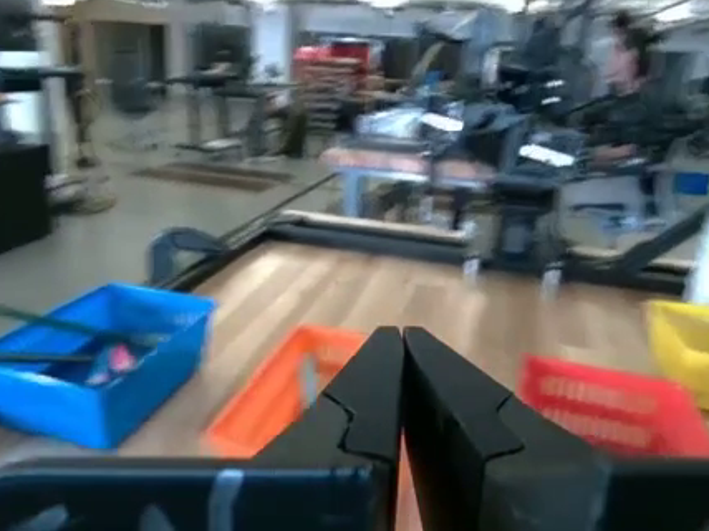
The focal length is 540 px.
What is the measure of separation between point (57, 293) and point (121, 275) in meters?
0.321

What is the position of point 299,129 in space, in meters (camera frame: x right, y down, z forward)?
(-0.481, -1.178, 4.647)

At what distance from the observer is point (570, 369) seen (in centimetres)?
39.3

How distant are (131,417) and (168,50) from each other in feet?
16.043

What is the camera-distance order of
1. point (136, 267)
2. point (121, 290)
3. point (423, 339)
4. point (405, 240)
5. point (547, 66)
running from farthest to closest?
point (136, 267), point (405, 240), point (547, 66), point (121, 290), point (423, 339)

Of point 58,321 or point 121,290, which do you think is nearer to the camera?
point 58,321

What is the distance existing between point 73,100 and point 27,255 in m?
1.686

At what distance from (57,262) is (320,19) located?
279.1cm

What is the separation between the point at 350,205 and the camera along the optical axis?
1840mm

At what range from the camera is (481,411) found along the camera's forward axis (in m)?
0.069

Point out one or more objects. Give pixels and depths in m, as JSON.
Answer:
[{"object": "wide black bar", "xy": [158, 513], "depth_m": 0.034}]

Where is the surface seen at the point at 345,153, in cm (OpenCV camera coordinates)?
(-3.1, -37.9, 180.4)

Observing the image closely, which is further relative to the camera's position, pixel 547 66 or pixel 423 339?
pixel 547 66

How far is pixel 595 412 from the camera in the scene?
0.392 meters

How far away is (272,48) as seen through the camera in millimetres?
4464

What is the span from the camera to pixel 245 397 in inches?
13.13

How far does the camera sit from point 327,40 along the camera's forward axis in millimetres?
4377

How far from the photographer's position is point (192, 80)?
4654 mm
